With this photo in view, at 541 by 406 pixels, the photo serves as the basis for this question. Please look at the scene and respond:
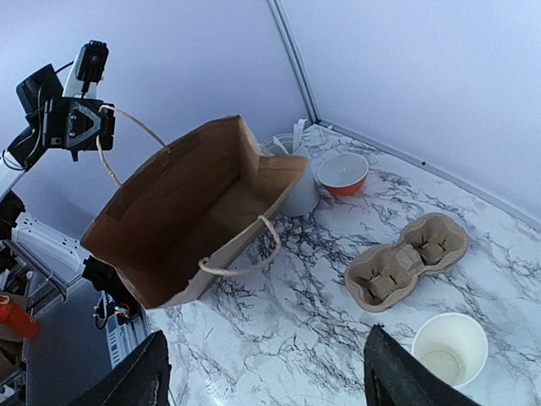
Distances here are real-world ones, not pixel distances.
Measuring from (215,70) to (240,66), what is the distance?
7.9 cm

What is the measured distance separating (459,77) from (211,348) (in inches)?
26.35

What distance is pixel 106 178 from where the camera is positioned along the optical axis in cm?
71.3

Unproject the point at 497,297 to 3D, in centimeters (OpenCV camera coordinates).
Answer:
(37.4, 15.5, 34.5)

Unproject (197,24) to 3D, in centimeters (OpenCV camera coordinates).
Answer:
(-17.6, -46.6, 66.8)

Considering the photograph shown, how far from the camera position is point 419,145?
61.7 centimetres

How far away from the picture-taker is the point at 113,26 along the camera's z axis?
1.854 ft

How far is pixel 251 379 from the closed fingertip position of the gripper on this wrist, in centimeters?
40.1

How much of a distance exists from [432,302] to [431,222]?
13.6 centimetres

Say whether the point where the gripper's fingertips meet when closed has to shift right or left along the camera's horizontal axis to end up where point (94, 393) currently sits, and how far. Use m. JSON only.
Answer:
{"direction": "left", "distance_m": 0.044}

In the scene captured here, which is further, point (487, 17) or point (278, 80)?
point (278, 80)

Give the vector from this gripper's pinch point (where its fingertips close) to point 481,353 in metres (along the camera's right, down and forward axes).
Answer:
(0.231, 0.112, 0.127)

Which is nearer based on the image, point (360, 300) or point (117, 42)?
point (360, 300)

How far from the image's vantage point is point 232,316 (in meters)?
0.521

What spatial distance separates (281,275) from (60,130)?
450mm

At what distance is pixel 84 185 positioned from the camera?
689 millimetres

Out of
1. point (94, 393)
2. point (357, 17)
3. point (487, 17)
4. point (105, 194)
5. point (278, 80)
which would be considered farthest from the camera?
point (278, 80)

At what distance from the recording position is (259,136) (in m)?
0.920

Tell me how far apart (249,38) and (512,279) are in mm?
855

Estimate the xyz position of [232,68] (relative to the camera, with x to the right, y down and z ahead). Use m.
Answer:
(-0.088, -0.377, 0.777)

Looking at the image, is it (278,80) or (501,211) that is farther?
(278,80)

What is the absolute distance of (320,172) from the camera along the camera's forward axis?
0.649 metres

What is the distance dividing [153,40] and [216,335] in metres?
0.700

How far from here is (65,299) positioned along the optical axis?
0.743m

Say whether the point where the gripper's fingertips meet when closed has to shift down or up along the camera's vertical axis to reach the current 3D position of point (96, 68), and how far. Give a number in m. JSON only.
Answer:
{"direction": "up", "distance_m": 0.220}

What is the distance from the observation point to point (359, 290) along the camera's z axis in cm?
41.1

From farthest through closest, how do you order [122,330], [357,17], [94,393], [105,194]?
1. [105,194]
2. [122,330]
3. [357,17]
4. [94,393]
